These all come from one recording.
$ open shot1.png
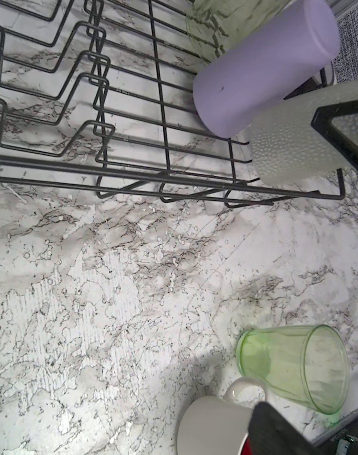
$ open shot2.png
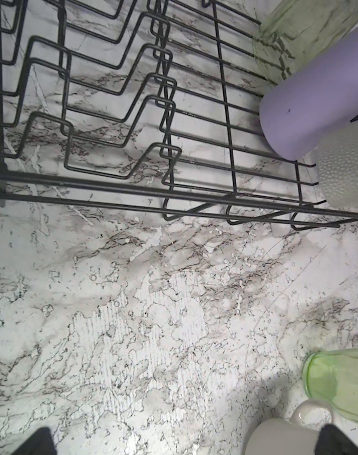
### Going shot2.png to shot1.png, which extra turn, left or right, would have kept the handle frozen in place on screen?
left

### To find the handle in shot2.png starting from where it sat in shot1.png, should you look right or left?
right

